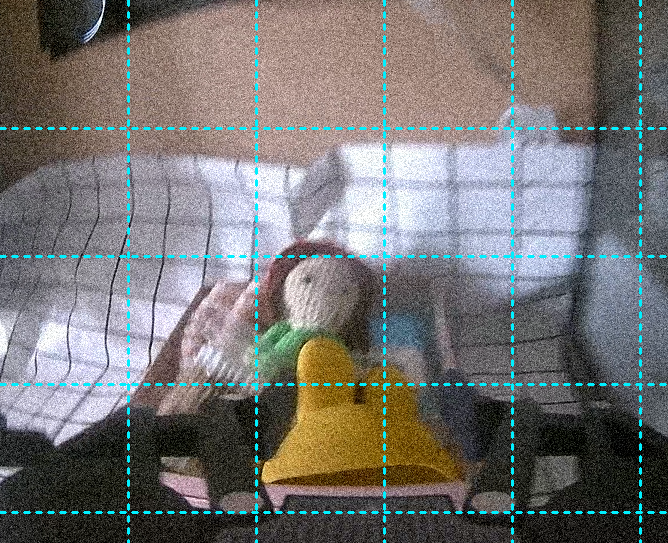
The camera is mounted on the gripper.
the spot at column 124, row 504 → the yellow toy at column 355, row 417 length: 147 millimeters
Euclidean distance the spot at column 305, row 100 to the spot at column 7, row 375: 431 millimeters
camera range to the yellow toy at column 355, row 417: 190 millimeters
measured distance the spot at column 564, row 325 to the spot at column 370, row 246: 180 millimeters
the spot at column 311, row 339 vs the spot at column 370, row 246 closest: the spot at column 311, row 339
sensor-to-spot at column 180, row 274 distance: 399 millimeters
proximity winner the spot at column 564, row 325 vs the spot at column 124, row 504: the spot at column 124, row 504
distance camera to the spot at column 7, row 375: 375 millimeters
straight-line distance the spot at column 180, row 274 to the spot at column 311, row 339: 200 millimeters
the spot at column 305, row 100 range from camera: 341 millimeters
